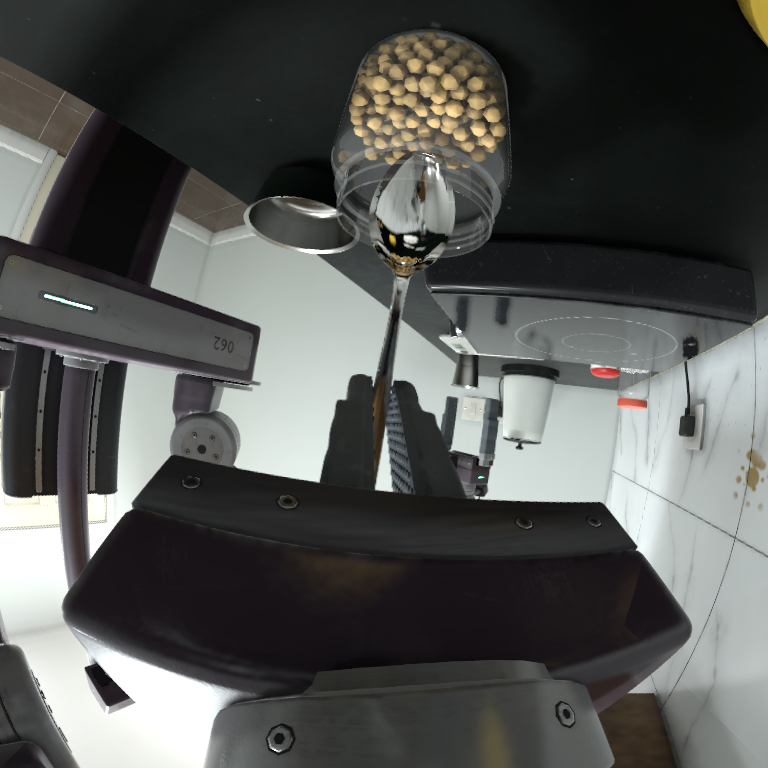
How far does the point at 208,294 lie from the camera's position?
2.102 m

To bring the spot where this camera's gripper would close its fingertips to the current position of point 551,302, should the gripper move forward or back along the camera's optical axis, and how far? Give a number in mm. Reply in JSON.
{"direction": "forward", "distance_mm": 99}

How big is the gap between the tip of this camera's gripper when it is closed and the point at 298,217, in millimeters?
225

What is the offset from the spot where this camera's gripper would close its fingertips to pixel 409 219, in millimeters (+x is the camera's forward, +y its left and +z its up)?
(-25, -15, 88)

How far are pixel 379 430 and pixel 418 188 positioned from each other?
0.125 metres

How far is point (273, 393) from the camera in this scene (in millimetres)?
1753

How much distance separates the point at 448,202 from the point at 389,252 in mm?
38

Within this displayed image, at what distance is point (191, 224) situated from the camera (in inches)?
78.03

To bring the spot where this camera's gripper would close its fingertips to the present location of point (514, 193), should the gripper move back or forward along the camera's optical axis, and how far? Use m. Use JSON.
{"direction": "forward", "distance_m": 0.050}

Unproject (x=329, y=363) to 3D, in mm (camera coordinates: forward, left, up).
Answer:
(1635, 253, 95)

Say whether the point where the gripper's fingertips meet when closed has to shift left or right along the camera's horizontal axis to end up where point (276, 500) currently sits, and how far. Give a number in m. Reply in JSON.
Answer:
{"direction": "left", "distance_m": 0.019}

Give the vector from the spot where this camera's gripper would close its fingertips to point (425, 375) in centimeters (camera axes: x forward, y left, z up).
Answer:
(125.5, -17.1, 4.2)

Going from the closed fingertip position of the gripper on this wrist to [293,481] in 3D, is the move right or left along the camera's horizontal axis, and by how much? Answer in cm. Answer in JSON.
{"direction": "left", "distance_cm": 1.7}

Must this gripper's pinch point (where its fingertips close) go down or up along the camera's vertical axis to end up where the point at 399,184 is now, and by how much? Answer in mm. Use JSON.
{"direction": "up", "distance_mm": 103}

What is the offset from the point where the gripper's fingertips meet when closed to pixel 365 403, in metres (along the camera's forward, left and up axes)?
(-0.039, 0.005, 0.000)

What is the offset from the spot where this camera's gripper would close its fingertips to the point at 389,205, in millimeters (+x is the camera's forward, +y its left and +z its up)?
(-30, -5, 93)

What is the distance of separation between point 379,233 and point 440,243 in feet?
0.095

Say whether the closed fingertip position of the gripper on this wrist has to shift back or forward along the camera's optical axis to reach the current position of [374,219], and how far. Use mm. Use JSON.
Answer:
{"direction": "back", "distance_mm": 32}

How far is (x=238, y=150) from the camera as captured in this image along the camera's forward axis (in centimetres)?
21.7

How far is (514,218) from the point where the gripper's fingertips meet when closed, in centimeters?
20.9
